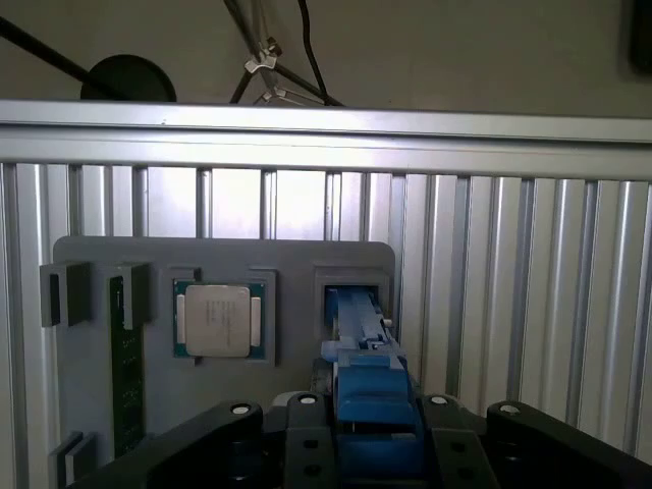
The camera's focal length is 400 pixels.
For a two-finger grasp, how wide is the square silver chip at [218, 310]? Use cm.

approx. 4cm

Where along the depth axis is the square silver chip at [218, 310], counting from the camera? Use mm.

approx. 227mm

